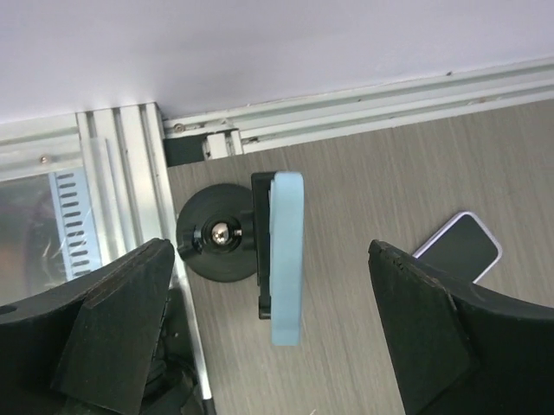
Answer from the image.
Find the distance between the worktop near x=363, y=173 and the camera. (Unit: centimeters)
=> Around 42cm.
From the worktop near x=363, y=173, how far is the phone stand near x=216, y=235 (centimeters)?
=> I get 19cm.
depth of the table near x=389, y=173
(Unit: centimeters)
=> The camera is 42cm from the table near x=389, y=173.
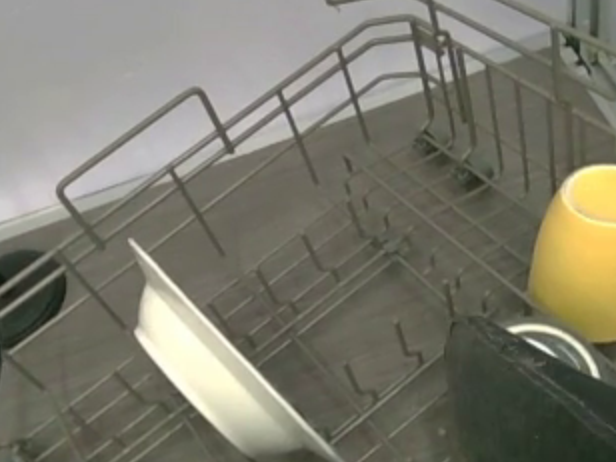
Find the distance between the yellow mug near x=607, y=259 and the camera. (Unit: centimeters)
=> Around 50cm.
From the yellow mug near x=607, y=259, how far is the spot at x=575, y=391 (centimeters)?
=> I get 42cm.
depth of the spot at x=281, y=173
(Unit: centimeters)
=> The camera is 79cm from the spot at x=281, y=173.
